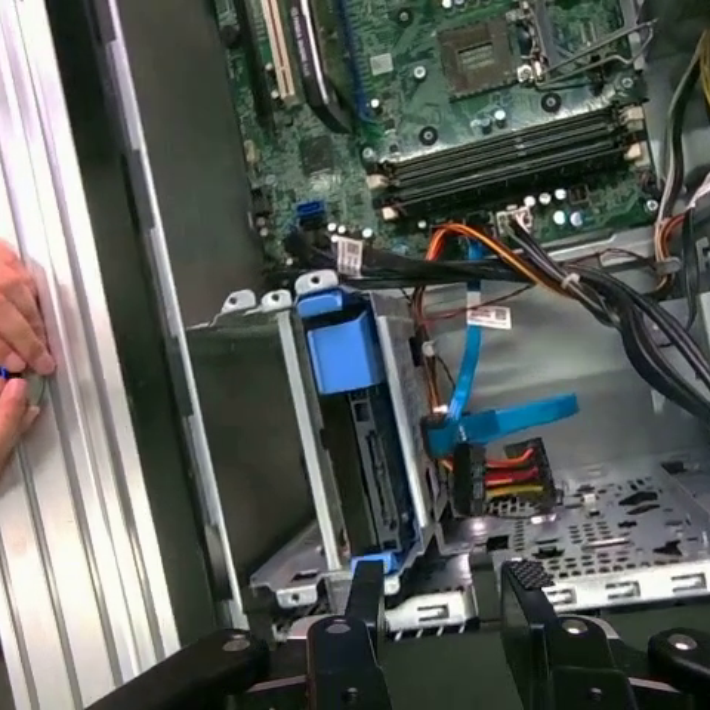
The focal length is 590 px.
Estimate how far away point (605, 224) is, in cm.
34.6
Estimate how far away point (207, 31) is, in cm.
36.5
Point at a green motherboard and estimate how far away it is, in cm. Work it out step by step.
Location: (465, 110)
Edge pixels: (242, 133), (639, 104)
Span in the image = √((639 − 242)² + (133 − 104)²) = 398 px
Actual span ≈ 24.5 cm
Depth = focal length × actual span ÷ span in the image = 590 × 24.5 ÷ 398 = 36.3 cm
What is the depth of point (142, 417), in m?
0.231
